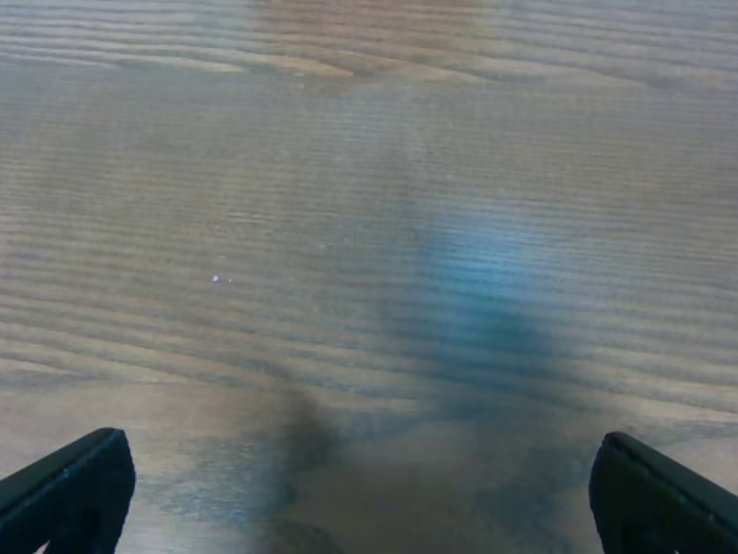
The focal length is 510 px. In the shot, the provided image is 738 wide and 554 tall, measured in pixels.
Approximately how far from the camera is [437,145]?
0.827 feet

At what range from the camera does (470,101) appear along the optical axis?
267mm

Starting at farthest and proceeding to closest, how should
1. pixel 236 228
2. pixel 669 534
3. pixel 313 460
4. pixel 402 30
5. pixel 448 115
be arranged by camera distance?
1. pixel 402 30
2. pixel 448 115
3. pixel 236 228
4. pixel 313 460
5. pixel 669 534

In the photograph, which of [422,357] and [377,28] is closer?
[422,357]

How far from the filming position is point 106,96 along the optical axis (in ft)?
0.897

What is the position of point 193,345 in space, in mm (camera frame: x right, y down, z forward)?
(-70, 27, 199)

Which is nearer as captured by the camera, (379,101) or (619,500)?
(619,500)

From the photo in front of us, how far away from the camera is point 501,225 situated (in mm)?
227

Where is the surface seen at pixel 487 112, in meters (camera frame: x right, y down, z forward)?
(0.062, -0.085, 0.263)

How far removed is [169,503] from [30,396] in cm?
7.2

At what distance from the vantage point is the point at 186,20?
30.7 centimetres

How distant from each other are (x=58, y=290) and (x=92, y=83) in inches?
5.32

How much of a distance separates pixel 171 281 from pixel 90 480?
0.467ft

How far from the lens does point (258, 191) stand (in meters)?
0.238

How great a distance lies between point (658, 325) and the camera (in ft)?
0.664

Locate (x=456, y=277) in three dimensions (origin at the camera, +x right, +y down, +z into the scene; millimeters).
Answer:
(37, 0, 214)

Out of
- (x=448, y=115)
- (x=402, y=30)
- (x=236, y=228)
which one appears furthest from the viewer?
(x=402, y=30)

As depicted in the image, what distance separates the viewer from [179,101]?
27.1 centimetres

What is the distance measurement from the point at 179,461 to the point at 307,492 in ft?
0.156

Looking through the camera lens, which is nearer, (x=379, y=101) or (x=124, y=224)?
(x=124, y=224)

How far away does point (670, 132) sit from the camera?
25.5 centimetres

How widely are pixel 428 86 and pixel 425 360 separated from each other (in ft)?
0.516

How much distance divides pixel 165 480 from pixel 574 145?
23.4 cm
